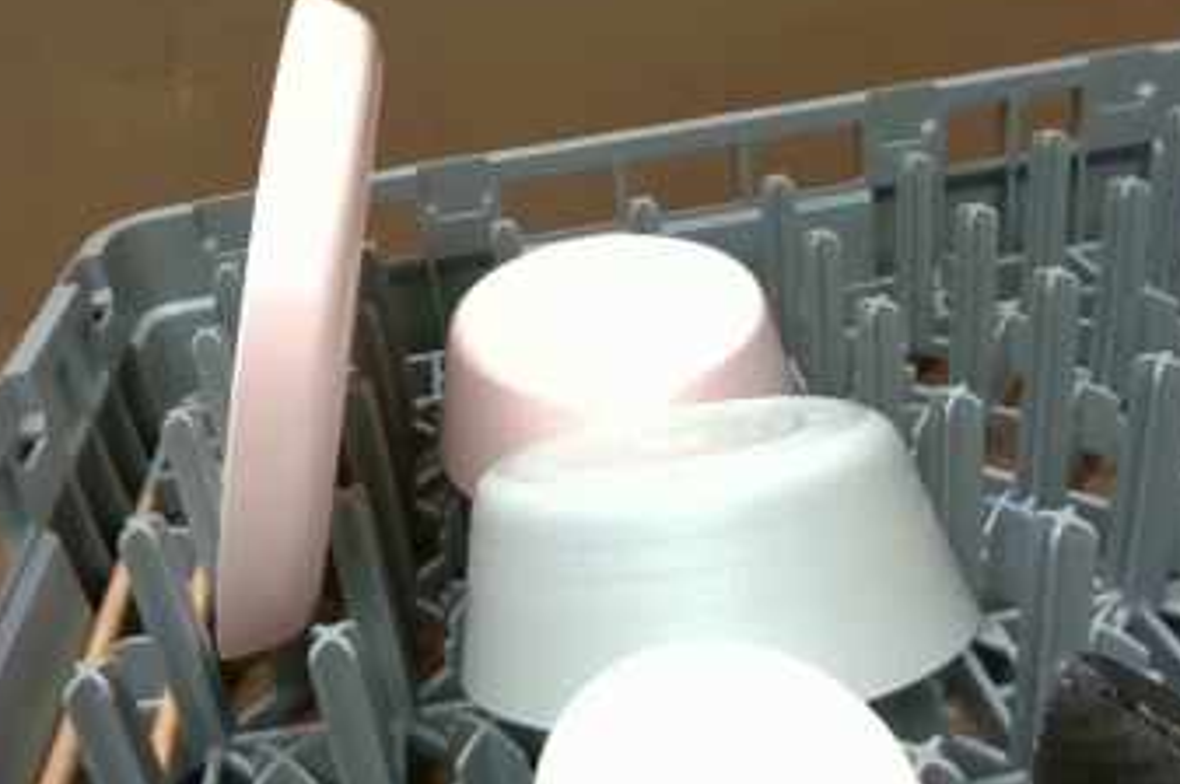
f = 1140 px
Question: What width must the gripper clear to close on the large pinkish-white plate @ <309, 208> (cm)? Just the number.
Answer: 2.3

